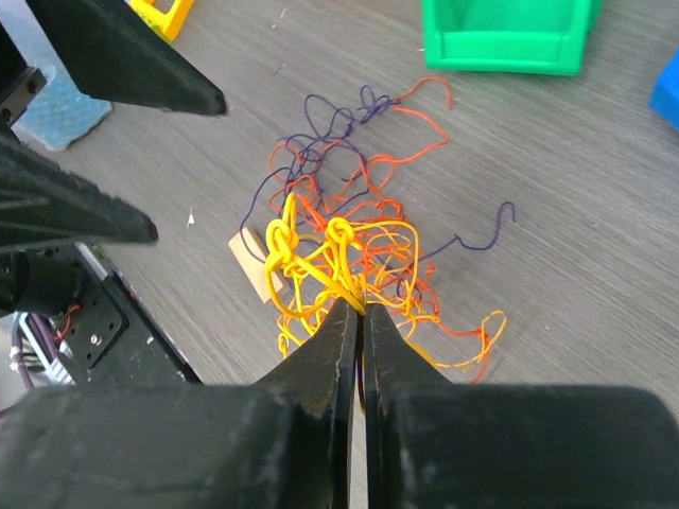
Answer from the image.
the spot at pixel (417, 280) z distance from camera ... 36.7 centimeters
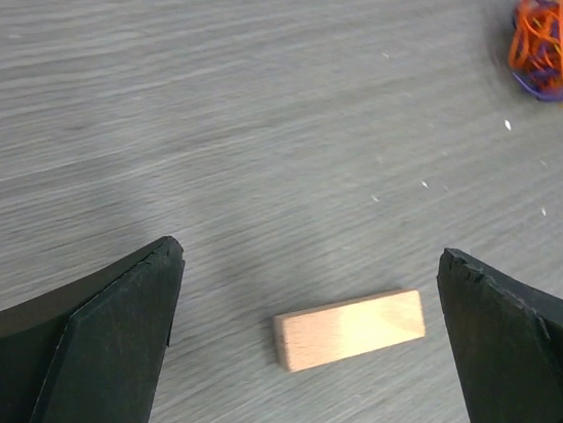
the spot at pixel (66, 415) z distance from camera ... 8.4 centimeters
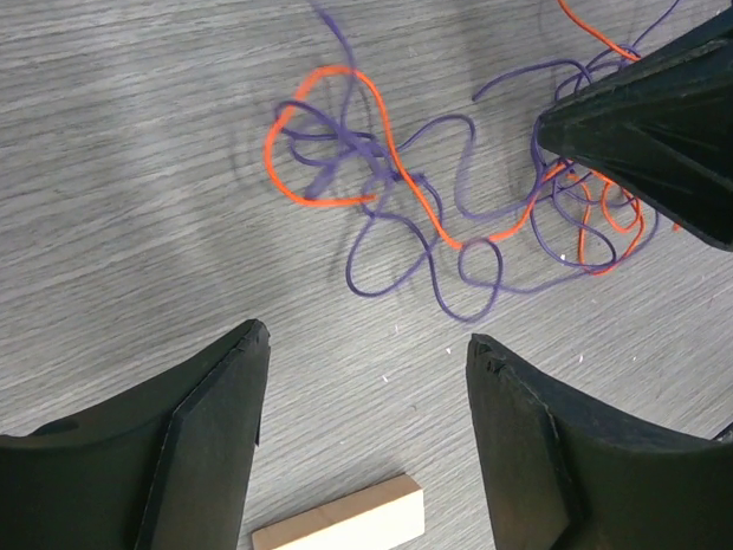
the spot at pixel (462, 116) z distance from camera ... 21.9 centimeters
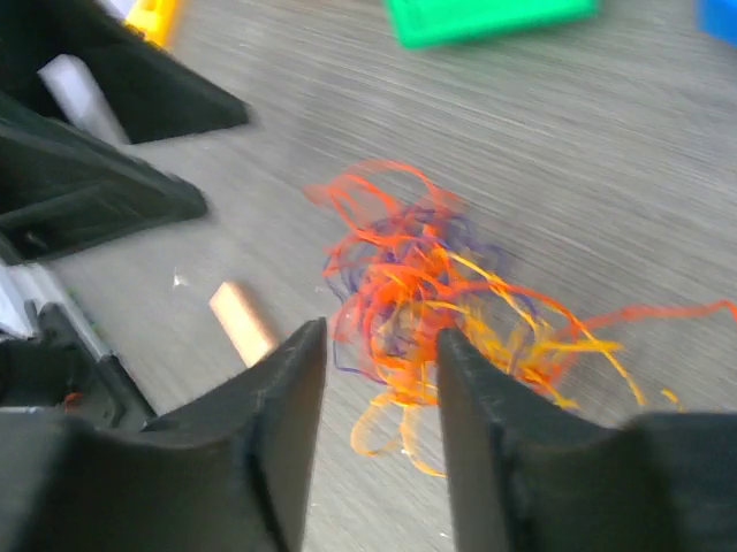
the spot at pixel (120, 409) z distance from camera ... 45.9 centimeters
